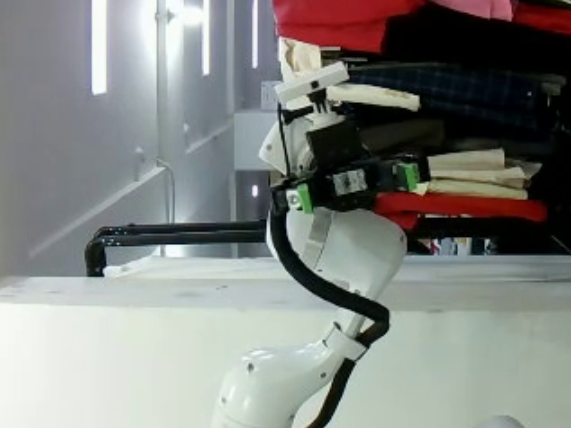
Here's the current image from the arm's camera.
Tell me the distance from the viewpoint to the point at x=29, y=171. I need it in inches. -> It's 98.6 in away.
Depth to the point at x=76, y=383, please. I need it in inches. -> Somewhere near 76.1 in.
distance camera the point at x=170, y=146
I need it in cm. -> Estimated at 439.4 cm.
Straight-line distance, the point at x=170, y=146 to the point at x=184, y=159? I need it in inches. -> Close to 14.8 in.
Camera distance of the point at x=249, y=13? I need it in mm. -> The camera is 6292 mm from the point at x=249, y=13.
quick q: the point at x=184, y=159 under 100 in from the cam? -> Nope
